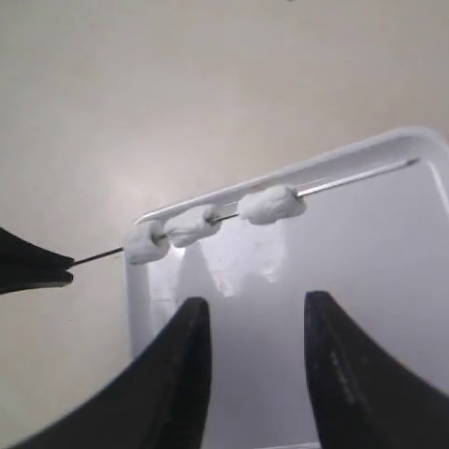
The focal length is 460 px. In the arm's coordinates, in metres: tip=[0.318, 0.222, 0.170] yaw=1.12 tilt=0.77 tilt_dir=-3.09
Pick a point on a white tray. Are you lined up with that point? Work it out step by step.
White tray: pixel (399, 243)
Spot straight below the gripper: (376, 345)
Offset right in the picture ≈ 0.019 m
Offset up in the picture ≈ 0.061 m
Picture right, in the arm's axes = (cos(yaw), sin(yaw)) = (cos(1.12), sin(1.12)) = (0.436, 0.900)
Picture up, in the arm's axes = (-sin(yaw), cos(yaw)) = (-0.900, 0.436)
Move = offset right * picture right + offset up * picture up = 0.019 * (0.436, 0.900) + 0.061 * (-0.900, 0.436) = (-0.047, 0.044) m
New position = tip + move = (0.318, 0.222) + (-0.047, 0.044) = (0.271, 0.266) m
Length of the move = sqrt((-0.047)^2 + 0.044^2) = 0.064 m
Lined up (within 0.02 m)? 0.064 >= 0.02, so no
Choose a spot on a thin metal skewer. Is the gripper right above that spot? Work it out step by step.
Thin metal skewer: pixel (391, 167)
Spot straight below the gripper: (376, 345)
Offset right in the picture ≈ 0.017 m
Offset up in the picture ≈ 0.114 m
Picture right, in the arm's axes = (cos(yaw), sin(yaw)) = (cos(1.12), sin(1.12)) = (0.436, 0.900)
Picture up, in the arm's axes = (-sin(yaw), cos(yaw)) = (-0.900, 0.436)
Move = offset right * picture right + offset up * picture up = 0.017 * (0.436, 0.900) + 0.114 * (-0.900, 0.436) = (-0.095, 0.065) m
New position = tip + move = (0.318, 0.222) + (-0.095, 0.065) = (0.223, 0.287) m
Length of the move = sqrt((-0.095)^2 + 0.065^2) = 0.115 m
Lined up (within 0.02 m)? 0.115 >= 0.02, so no
